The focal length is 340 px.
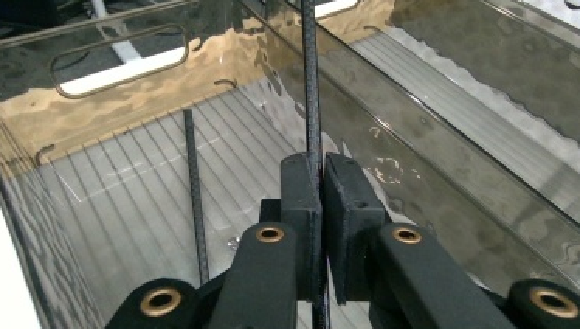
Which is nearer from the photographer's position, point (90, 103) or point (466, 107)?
point (90, 103)

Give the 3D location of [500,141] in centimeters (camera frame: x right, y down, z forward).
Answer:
(17.3, -1.9, 27.7)

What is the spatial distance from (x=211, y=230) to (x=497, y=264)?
14.7 centimetres

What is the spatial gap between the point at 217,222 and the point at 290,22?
0.459 feet

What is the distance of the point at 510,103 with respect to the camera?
29.1 cm

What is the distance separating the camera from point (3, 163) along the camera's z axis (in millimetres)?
138

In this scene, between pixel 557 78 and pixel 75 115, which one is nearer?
pixel 75 115

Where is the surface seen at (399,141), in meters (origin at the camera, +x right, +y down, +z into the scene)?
(0.053, -0.011, 0.162)

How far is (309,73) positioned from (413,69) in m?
0.247

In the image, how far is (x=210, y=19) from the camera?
228 millimetres

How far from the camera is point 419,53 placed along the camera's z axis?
33.6 cm

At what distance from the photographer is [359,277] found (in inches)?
3.11

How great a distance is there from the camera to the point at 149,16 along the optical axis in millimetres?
202

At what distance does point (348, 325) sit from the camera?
18.0 cm

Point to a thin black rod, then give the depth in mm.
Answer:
(309, 67), 115 mm

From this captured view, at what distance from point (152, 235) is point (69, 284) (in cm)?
5.8

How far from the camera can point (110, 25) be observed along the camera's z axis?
0.192 meters

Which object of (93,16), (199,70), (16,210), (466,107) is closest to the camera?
(16,210)
